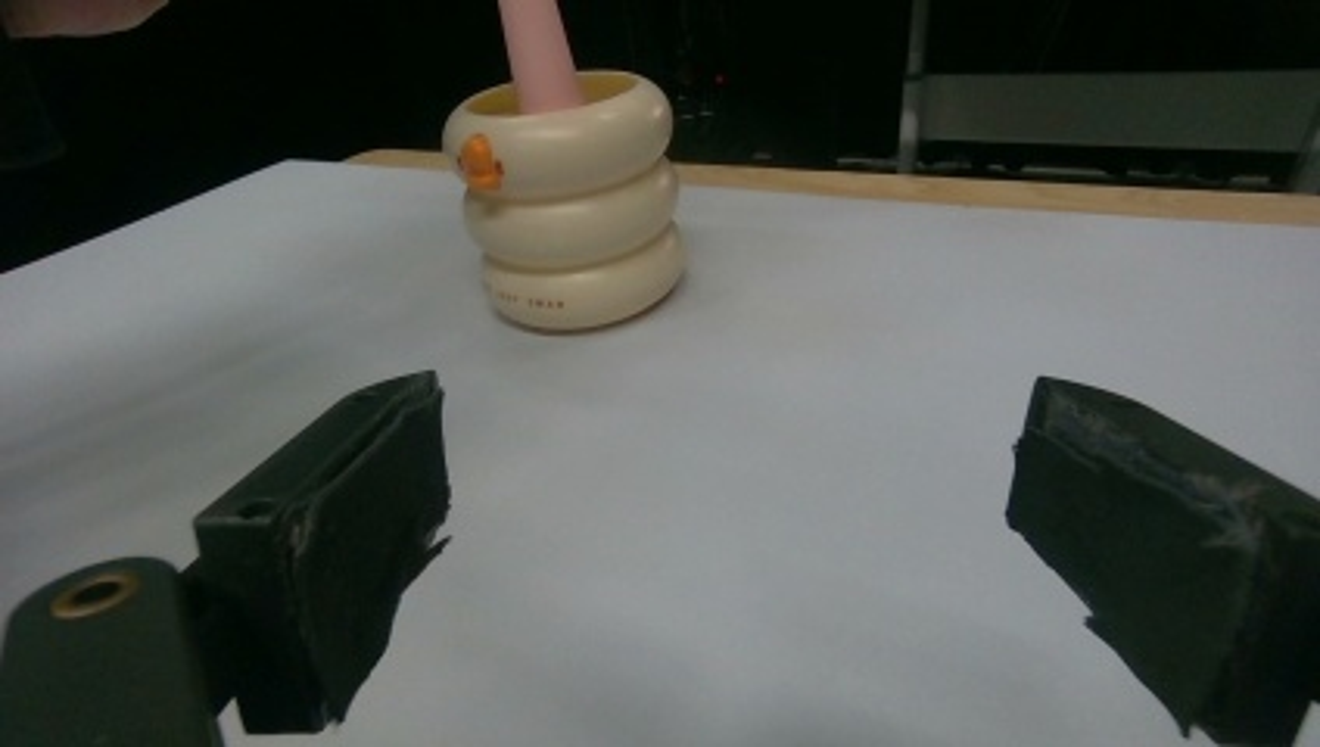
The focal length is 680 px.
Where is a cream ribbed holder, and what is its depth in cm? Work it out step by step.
Position in the image: (571, 200)
Edges: (465, 219), (677, 185)
Span in pixels = √((677 − 465)² + (219 − 185)²) = 215 px
True span ≈ 9.6 cm
Distance from the camera = focal length × true span / span in pixels = 680 × 9.6 / 215 = 30.4 cm
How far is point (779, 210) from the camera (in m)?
0.410
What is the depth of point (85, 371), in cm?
34.4
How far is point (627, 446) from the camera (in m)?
0.248
